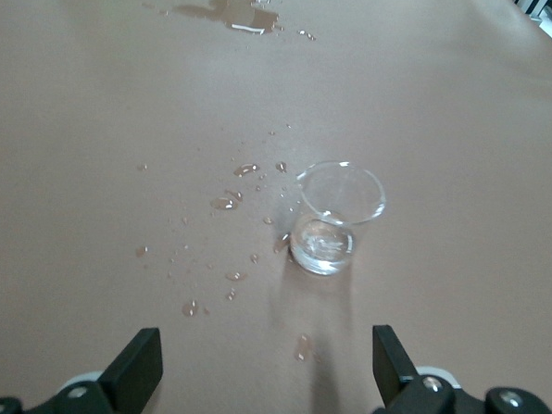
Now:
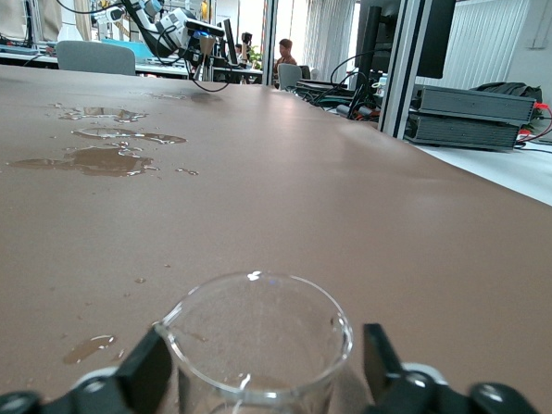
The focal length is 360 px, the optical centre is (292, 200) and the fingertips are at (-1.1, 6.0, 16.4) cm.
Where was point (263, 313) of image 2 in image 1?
[344, 184]
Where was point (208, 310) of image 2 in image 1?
[318, 176]
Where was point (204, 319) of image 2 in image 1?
[314, 179]
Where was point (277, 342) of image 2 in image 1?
[348, 199]
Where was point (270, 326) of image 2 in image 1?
[346, 191]
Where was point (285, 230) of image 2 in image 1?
[377, 111]
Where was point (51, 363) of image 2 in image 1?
[228, 173]
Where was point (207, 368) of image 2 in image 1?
[311, 201]
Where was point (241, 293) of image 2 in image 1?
[335, 171]
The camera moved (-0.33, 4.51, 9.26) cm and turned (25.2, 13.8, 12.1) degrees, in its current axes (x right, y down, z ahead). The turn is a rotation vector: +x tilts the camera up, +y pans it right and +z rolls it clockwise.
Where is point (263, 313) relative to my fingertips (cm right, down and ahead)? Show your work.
Same point in image 1: (344, 184)
Lens distortion: too large to triangulate
Depth ≈ 17.2 cm
Right of the camera = (x − centre x) × depth / focal length = (263 − 292) × 17.2 / 360 = -1.4 cm
Down from the camera = (y − centre y) × depth / focal length = (313 − 200) × 17.2 / 360 = 5.4 cm
From the fingertips = (right, down, depth) − fingertips = (-1.4, 5.4, 17.2) − (-1.1, 6.0, 16.4) = (-0.3, -0.6, 0.8) cm
If I closed now, would that point be between the fingertips? maybe
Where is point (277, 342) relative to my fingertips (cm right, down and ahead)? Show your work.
Same point in image 1: (348, 199)
Lens distortion: small, but the shift is too small to rely on once the turn is undone
Depth ≈ 15.9 cm
Right of the camera = (x − centre x) × depth / focal length = (277 − 292) × 15.9 / 360 = -0.7 cm
Down from the camera = (y − centre y) × depth / focal length = (342 − 200) × 15.9 / 360 = 6.3 cm
From the fingertips = (right, down, depth) − fingertips = (-0.7, 6.3, 15.9) − (-1.1, 6.0, 16.4) = (0.4, 0.3, -0.5) cm
If I closed now, would that point be between the fingertips? yes
